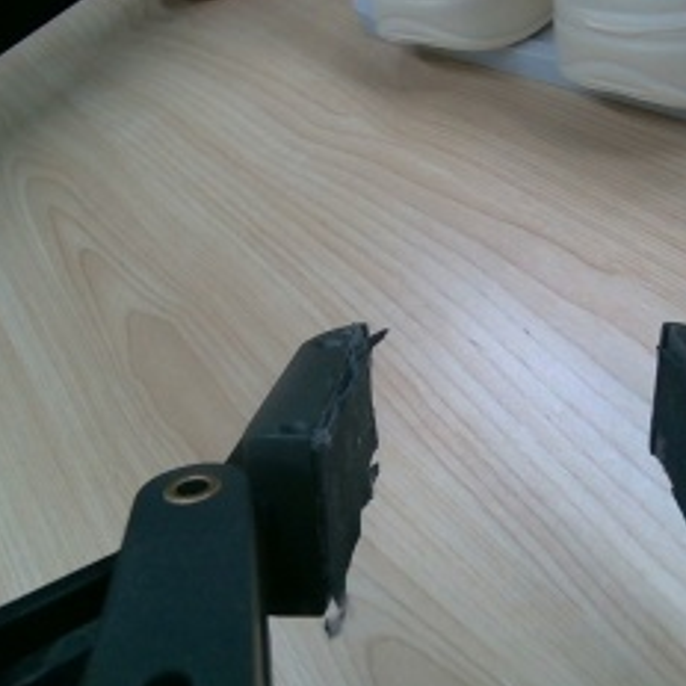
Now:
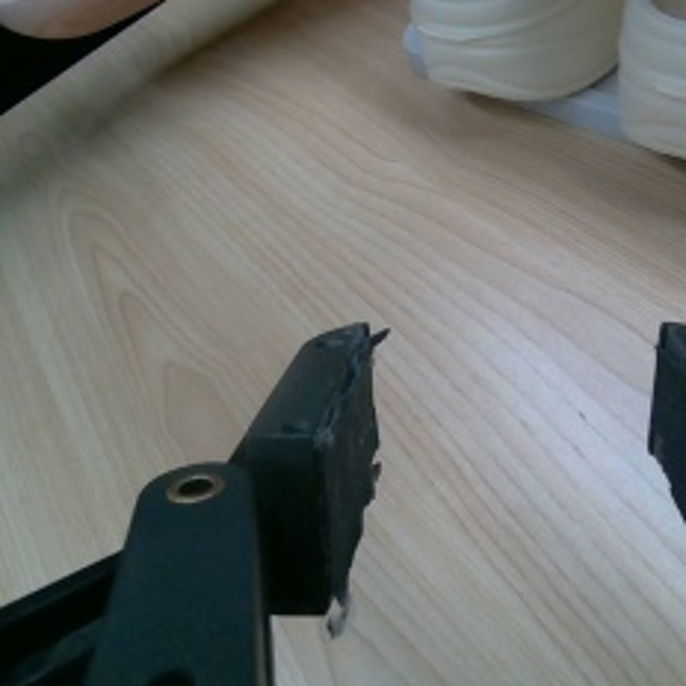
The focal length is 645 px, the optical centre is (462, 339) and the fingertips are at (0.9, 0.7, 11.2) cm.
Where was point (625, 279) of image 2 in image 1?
[565, 209]
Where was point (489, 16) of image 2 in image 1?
out of view
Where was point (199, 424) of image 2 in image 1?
[163, 364]
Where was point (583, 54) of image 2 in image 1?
[522, 4]
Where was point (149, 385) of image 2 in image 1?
[112, 333]
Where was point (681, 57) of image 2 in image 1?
out of view
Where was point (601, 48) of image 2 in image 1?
out of view
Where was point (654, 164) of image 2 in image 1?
[590, 105]
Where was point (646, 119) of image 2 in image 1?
[580, 57]
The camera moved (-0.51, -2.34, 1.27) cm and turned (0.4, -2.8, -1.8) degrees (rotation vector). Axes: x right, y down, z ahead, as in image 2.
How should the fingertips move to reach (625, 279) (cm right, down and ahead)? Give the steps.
In image 1: (565, 209)
Lens distortion: small
With the camera's turn undone = (565, 209) rotated by (-0.4, 2.8, 1.8) degrees = (601, 216)
Parallax in y = 216 - 279 = -63 px
Pixels from centre = 216 - 339 = -123 px
Depth = (focal length * move down - pixels from centre * move ahead) / parallax = (645 * (-2.34) - (-123) * 1.27) / (-63) = (-1509.3 - (-156.21)) / (-63) = -1353.09 / (-63) = 21.5 cm
Right of the camera = (x - centre x) * depth / focal length = (625 - 462) * 21.5 / 645 = 5.4 cm
Down from the camera = (y - centre y) * depth / focal length = (279 - 339) * 21.5 / 645 = -2.0 cm
From the fingertips = (right, down, depth) - fingertips = (5.4, -2.0, 21.5) - (0.9, 0.7, 11.2) = (4.5, -2.7, 10.3) cm
Would the fingertips close on that exact spot? no
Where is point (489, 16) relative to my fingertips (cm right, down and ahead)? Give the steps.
In image 1: out of view, so can't triangulate
Depth ~ 22.7 cm
Right of the camera = (x - centre x) * depth / focal length = (489 - 462) * 22.7 / 645 = 1.0 cm
Down from the camera = (y - centre y) * depth / focal length = (16 - 339) * 22.7 / 645 = -11.4 cm
From the fingertips = (right, down, depth) - fingertips = (1.0, -11.4, 22.7) - (0.9, 0.7, 11.2) = (0.1, -12.1, 11.5) cm
Would the fingertips close on that exact spot? no
